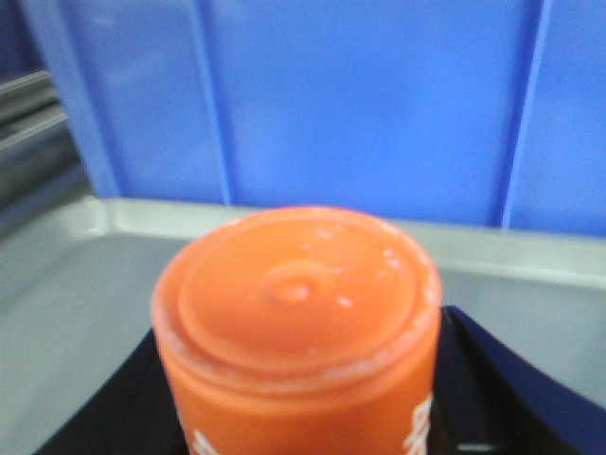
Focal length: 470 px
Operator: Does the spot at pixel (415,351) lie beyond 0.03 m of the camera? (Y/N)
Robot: Y
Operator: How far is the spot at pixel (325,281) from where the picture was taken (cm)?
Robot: around 7.7 cm
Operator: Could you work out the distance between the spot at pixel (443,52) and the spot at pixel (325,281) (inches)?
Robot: around 6.0 in
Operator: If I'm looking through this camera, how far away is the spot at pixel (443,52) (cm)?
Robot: around 19.7 cm
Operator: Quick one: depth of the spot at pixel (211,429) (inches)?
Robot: around 2.6 in
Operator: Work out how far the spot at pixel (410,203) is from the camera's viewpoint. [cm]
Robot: around 23.7 cm
